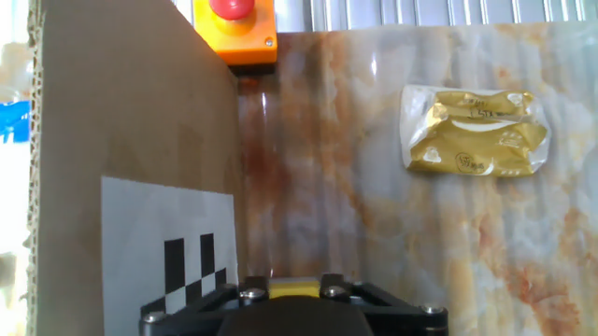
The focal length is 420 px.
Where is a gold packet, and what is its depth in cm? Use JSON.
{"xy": [480, 133], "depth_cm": 42.7}
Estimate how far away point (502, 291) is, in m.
0.440
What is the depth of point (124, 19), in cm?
20.7
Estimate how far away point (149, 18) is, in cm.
23.6
